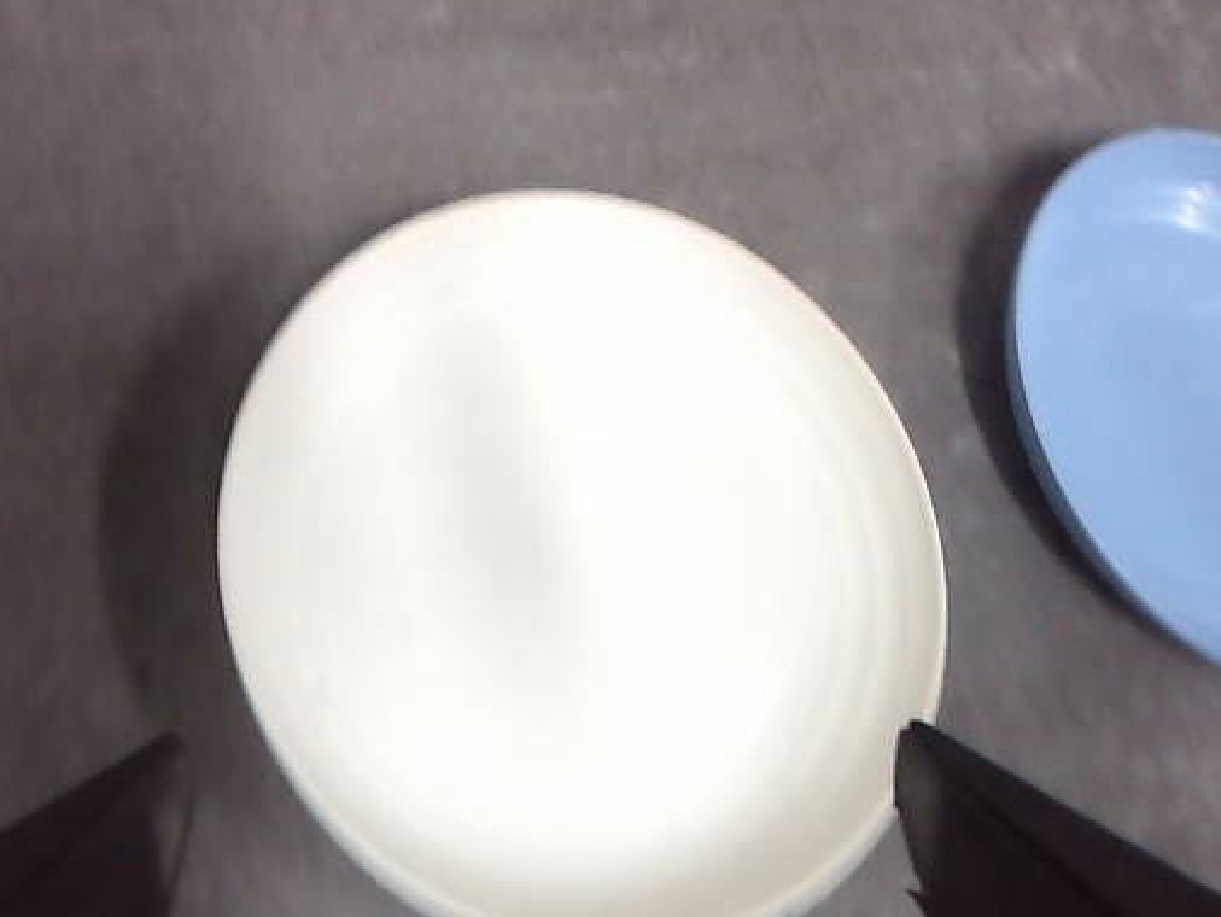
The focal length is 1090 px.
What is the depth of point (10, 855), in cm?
9.4
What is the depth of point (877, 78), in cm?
40.6
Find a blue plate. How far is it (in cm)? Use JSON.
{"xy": [1171, 396], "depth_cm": 39.4}
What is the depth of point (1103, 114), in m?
0.435
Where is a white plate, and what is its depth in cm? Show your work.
Position in the image: (580, 570)
Endpoints: (220, 580), (944, 580)
Size in pixels = 944 − 220 = 724 px
Real size ≈ 20.3 cm
Depth = focal length × real size / size in pixels = 1090 × 20.3 / 724 = 30.6 cm
